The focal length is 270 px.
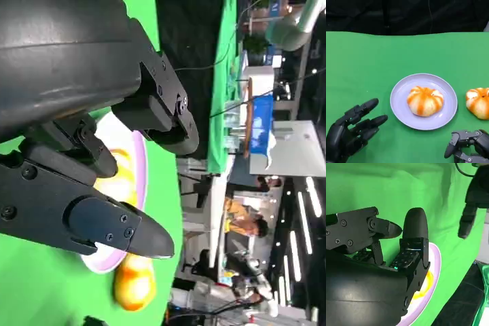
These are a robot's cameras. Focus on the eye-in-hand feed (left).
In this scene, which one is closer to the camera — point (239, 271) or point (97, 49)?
point (97, 49)

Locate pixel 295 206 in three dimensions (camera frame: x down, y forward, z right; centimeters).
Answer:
(84.7, 528.3, 255.0)

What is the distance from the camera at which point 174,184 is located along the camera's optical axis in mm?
707

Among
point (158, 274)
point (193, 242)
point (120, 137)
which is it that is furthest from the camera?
point (193, 242)

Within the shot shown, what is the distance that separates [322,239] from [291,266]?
0.76 meters

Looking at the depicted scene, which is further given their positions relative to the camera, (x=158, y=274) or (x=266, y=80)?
(x=266, y=80)

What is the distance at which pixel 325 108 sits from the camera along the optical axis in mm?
5453

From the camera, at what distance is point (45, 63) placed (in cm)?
6.2

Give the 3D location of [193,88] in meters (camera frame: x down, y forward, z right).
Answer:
(-0.261, 0.942, 0.104)

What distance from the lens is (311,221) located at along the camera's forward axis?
5.16 meters

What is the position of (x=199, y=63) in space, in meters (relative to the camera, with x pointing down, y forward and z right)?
(-0.326, 0.887, 0.118)

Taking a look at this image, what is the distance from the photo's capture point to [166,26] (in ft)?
2.79

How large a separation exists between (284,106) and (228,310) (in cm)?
462.0

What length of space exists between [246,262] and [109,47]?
267.7 cm

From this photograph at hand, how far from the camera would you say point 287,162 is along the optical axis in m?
1.43

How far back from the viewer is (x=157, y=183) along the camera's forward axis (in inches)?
22.22

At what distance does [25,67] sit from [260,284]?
2569mm

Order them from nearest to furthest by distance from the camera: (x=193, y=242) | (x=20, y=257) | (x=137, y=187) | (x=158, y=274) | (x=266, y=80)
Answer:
(x=20, y=257) < (x=137, y=187) < (x=158, y=274) < (x=266, y=80) < (x=193, y=242)

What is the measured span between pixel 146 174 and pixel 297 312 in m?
2.82

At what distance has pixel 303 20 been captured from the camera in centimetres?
131.4

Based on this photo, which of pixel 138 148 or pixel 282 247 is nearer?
pixel 138 148

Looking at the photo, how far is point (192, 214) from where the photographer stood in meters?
1.41

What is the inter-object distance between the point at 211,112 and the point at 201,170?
27.4cm
